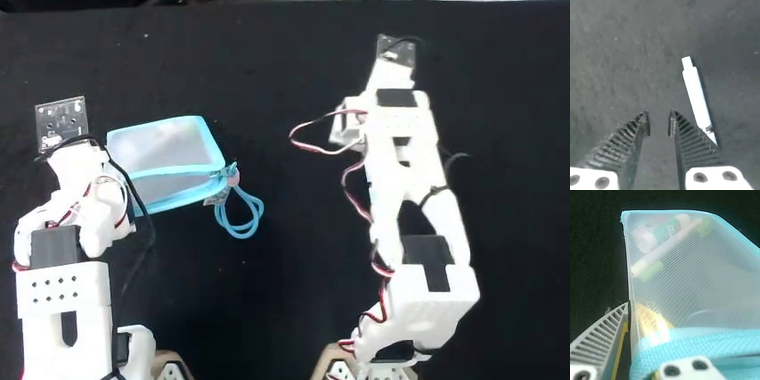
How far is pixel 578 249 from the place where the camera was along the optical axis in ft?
0.76

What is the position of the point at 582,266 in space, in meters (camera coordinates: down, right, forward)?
(-0.024, -0.109, 0.229)

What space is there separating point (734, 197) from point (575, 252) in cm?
24.4

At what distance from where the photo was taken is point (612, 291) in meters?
0.23

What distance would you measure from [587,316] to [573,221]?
131 millimetres

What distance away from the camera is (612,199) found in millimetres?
250

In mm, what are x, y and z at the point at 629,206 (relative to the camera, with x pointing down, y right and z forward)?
(-113, -50, 254)

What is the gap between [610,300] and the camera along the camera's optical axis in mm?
227

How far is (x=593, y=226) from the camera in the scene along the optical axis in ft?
0.78

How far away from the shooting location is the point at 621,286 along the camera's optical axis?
231 millimetres

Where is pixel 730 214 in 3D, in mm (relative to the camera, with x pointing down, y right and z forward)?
(-104, 96, 276)

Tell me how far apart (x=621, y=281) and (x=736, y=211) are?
19.9cm

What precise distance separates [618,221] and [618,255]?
0.166ft

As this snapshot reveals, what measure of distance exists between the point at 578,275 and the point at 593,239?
53 mm

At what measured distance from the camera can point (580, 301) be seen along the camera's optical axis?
8.74 inches

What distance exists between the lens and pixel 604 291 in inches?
8.96

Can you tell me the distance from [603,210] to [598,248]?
0.182 feet

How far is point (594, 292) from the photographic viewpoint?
0.23 m
